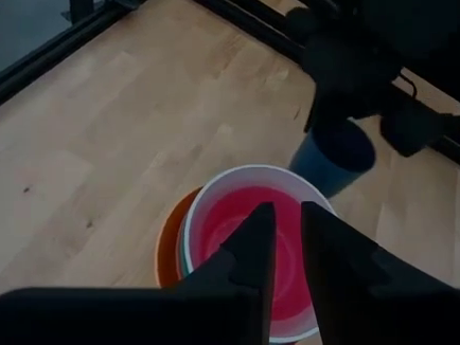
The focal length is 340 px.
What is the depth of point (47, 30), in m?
1.411
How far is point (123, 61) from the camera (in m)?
0.464
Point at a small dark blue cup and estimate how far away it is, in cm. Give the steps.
Pixel: (318, 164)
Edge pixels: (306, 134), (360, 175)
Span in the image = √((360 - 306)² + (175 - 134)²) = 68 px
True span ≈ 7.2 cm
Distance = focal length × true span / span in the image = 340 × 7.2 / 68 = 36.0 cm
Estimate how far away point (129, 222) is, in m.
0.358
